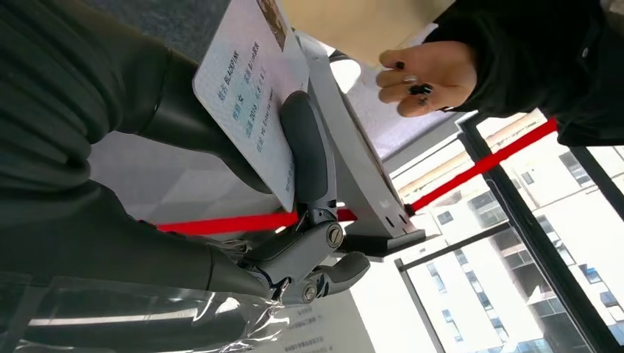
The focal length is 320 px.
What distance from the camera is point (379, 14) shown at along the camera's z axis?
44.8 centimetres

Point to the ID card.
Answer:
[251,88]

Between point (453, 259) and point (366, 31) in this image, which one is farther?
point (453, 259)

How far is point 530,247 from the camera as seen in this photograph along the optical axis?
2800 millimetres

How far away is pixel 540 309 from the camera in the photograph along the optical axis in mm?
2811

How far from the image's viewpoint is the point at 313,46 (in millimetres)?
1449

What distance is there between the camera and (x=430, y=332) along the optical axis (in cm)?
339.2

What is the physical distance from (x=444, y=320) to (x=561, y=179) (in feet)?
5.856

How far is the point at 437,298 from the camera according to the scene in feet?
11.156

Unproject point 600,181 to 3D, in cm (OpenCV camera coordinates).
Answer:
(240.4, 0.4, 261.3)

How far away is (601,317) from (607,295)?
0.183 m

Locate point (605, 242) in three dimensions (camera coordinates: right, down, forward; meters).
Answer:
(2.408, 0.505, 2.574)

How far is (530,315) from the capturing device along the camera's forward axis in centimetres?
285.7

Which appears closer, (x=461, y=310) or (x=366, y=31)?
(x=366, y=31)

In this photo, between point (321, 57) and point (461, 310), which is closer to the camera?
point (321, 57)

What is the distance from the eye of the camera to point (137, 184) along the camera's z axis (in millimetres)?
2054

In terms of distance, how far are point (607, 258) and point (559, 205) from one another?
0.516 meters

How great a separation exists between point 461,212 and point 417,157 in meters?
0.747
